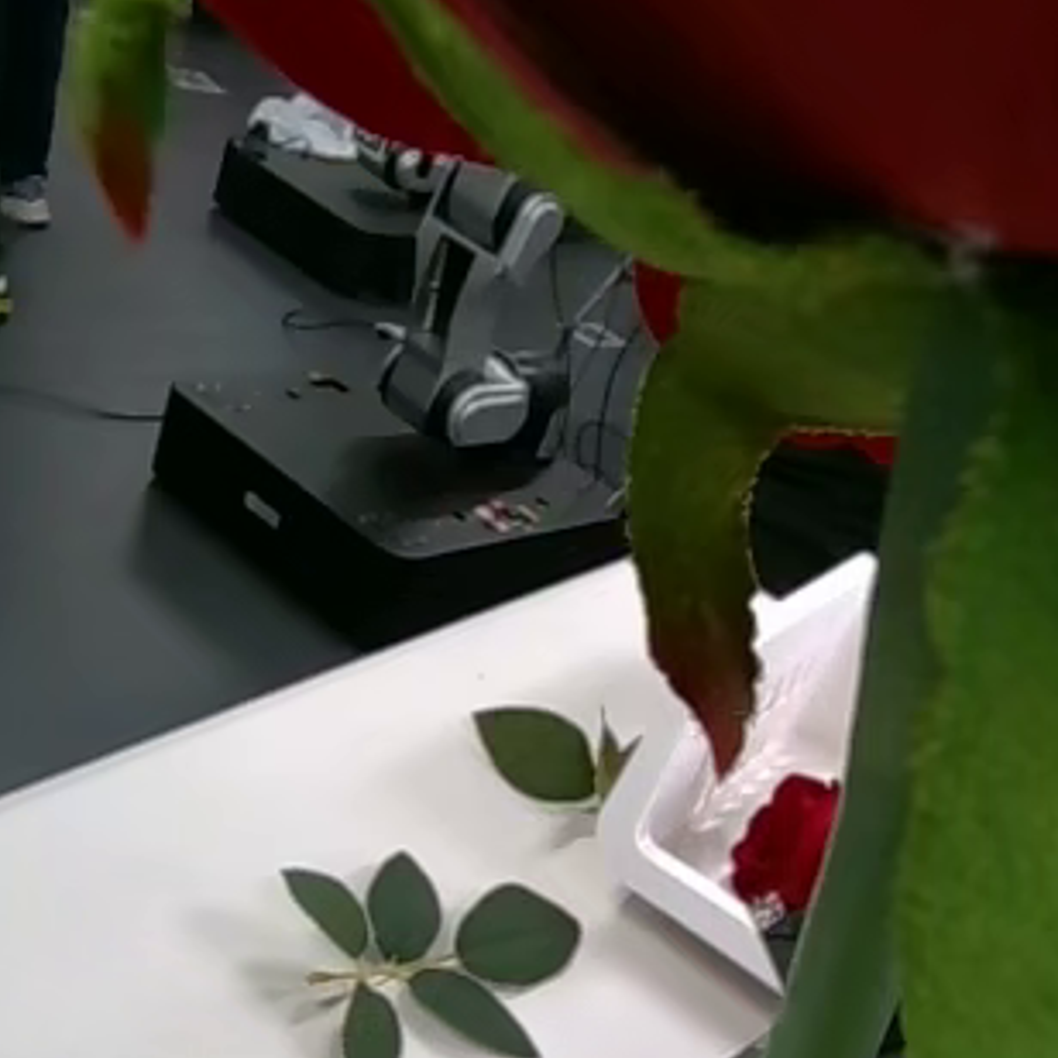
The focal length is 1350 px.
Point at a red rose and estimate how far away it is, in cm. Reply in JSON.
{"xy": [784, 853], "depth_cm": 63.0}
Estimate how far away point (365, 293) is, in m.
3.57
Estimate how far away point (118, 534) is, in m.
2.18
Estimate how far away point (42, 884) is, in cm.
51.1
